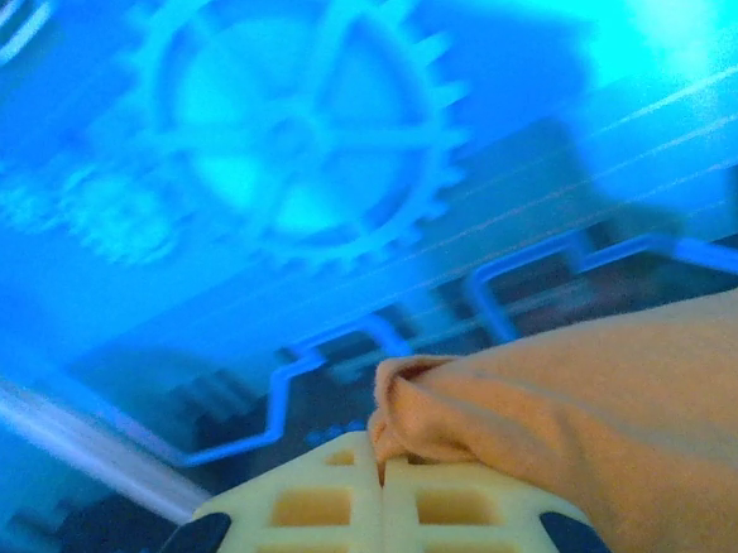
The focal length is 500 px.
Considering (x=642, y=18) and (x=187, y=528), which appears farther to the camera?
(x=642, y=18)

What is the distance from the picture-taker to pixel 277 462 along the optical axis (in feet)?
2.51

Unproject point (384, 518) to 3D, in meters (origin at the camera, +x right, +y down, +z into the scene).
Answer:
(0.002, 0.030, 0.062)

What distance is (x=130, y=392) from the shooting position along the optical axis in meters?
0.70

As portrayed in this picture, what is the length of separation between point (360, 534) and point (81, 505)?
34.60 inches

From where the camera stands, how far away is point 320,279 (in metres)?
0.51

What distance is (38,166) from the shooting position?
0.47 m

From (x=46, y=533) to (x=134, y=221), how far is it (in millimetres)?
521

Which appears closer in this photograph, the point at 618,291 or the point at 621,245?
the point at 621,245

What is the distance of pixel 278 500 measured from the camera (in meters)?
0.07

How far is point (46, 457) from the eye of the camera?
0.74 metres

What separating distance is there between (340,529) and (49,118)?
1.609ft

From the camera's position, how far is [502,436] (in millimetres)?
76

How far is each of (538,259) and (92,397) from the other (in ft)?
2.13

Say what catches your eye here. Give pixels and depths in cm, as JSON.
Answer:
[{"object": "back wall", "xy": [298, 131], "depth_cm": 40.8}]

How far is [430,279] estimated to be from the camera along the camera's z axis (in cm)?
48.8

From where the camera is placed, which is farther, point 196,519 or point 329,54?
point 329,54

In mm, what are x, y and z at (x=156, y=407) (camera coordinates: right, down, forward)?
(-307, 189, 715)
